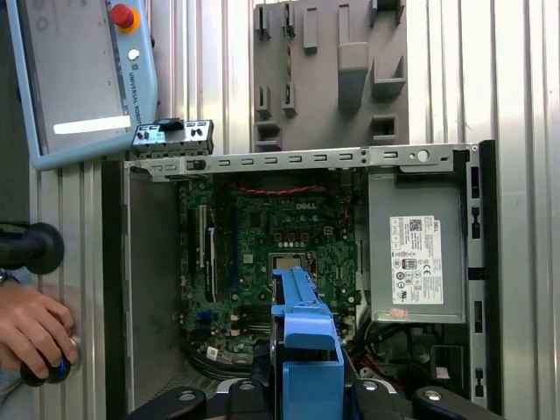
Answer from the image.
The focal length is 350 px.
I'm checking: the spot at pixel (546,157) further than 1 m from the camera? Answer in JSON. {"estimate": false}
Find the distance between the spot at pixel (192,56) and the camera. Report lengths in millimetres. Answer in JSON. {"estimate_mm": 506}
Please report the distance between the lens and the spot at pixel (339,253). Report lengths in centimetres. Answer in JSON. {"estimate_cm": 45.1}
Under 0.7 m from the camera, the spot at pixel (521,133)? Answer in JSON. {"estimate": true}
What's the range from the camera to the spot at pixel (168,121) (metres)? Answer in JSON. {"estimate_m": 0.366}
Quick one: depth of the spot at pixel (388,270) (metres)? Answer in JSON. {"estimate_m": 0.306}
